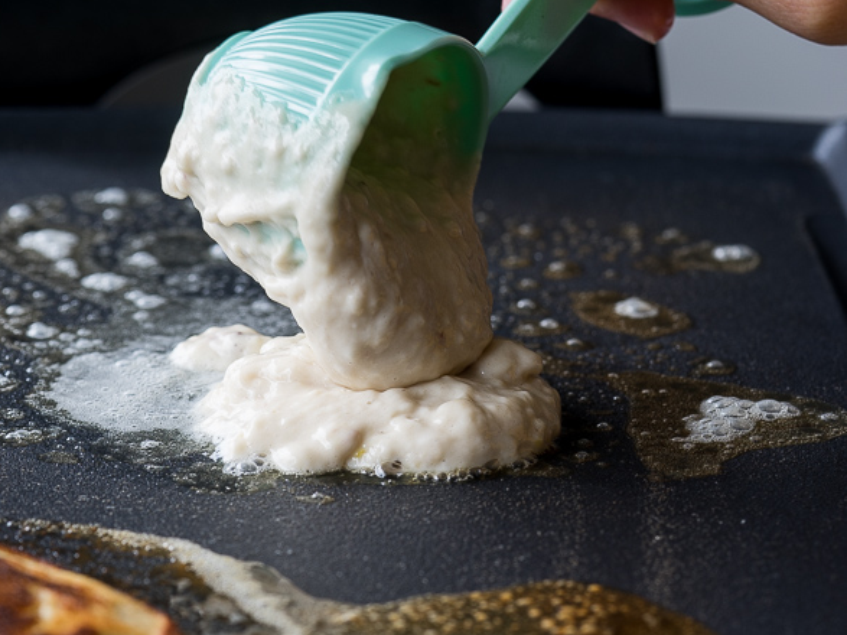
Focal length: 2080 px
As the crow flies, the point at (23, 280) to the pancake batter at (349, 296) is 12 centimetres.
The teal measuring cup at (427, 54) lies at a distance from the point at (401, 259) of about 5 centimetres.
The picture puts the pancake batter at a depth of 45 centimetres.
